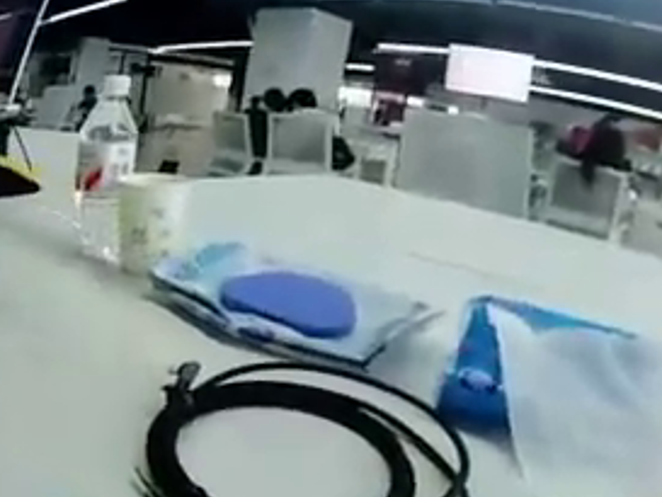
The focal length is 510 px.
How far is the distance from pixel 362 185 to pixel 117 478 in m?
1.155

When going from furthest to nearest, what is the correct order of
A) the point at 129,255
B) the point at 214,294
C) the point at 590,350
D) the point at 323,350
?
the point at 129,255 → the point at 214,294 → the point at 323,350 → the point at 590,350

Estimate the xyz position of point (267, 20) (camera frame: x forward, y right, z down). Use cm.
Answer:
(505.2, -70.8, -241.7)

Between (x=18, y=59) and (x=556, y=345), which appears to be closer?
(x=556, y=345)

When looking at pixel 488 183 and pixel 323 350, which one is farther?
pixel 488 183

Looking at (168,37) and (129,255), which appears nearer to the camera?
(129,255)

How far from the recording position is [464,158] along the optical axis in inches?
65.32

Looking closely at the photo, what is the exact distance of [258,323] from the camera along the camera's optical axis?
350mm

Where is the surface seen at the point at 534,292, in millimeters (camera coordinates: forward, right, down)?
(554, 232, 48)

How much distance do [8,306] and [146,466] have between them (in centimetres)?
22.5

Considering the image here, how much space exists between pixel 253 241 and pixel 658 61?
5415 mm

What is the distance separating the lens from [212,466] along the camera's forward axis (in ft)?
0.703

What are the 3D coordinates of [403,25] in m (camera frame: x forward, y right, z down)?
(5.077, 0.717, -2.390)

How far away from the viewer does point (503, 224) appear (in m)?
1.031

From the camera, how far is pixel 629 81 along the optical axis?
443.2cm

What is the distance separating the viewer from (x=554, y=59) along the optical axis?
4658 mm

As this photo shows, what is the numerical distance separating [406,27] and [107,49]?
3.197 m

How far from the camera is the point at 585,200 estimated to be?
2.635 metres

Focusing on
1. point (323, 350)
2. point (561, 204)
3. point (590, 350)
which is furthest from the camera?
point (561, 204)

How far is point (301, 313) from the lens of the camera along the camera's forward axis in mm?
365

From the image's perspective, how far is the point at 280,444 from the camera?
237mm

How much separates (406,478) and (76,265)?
38.1 cm

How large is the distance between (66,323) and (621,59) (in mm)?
5556
